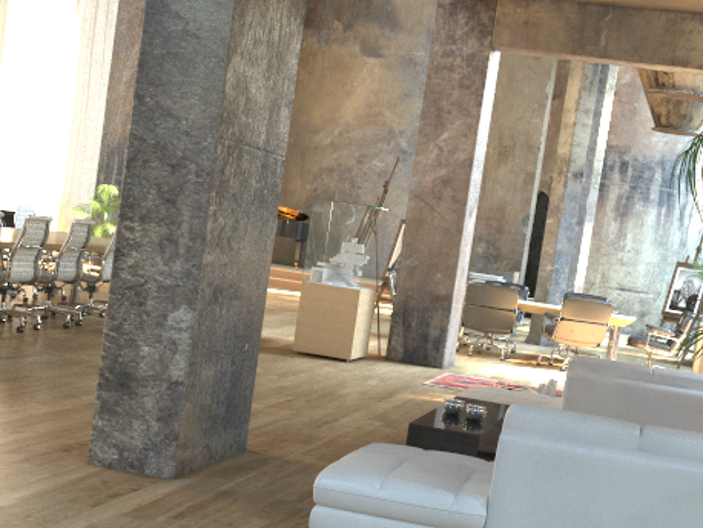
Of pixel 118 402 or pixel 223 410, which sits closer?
pixel 118 402

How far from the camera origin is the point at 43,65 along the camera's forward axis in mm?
22654

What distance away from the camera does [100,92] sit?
24856 millimetres

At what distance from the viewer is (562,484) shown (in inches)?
198

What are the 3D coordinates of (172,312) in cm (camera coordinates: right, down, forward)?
(-84, 23, 641)

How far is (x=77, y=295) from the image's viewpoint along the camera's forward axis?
15.1m

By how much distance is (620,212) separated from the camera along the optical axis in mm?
26643

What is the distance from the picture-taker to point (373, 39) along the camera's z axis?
2785cm

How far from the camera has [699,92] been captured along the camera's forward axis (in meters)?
17.7

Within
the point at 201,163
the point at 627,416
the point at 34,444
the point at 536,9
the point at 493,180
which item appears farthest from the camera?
the point at 493,180

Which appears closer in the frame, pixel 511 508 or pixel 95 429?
pixel 511 508

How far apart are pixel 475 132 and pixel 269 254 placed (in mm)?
6765

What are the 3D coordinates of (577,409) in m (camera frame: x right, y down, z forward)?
(1.40, 0.90, 8.26)

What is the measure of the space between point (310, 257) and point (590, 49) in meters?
25.4

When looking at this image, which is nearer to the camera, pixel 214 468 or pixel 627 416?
pixel 214 468

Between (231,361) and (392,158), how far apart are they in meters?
21.1

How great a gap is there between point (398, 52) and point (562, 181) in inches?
354

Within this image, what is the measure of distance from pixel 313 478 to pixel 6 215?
47.8 ft

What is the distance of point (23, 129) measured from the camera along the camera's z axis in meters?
22.3

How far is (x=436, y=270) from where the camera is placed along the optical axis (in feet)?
45.6

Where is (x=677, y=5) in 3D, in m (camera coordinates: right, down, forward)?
(3.12, -2.46, 13.03)

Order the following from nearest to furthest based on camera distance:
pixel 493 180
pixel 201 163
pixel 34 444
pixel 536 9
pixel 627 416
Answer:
pixel 201 163 < pixel 34 444 < pixel 627 416 < pixel 536 9 < pixel 493 180

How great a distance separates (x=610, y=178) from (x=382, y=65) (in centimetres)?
517
